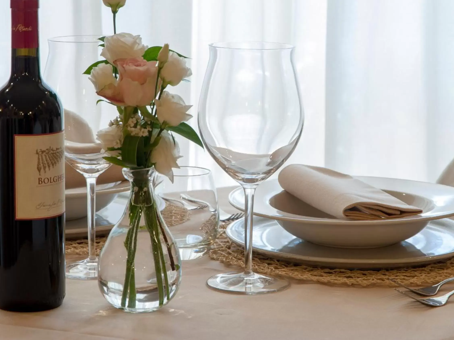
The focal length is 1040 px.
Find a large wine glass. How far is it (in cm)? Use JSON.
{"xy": [250, 130], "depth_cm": 104.6}
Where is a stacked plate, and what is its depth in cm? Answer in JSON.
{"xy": [358, 236], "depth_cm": 118.5}
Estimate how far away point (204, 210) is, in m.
1.22
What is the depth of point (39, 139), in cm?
100.9
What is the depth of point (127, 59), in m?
0.99
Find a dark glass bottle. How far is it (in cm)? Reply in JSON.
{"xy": [27, 176], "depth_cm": 100.3}
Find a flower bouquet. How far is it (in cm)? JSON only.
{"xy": [139, 157], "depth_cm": 102.3}
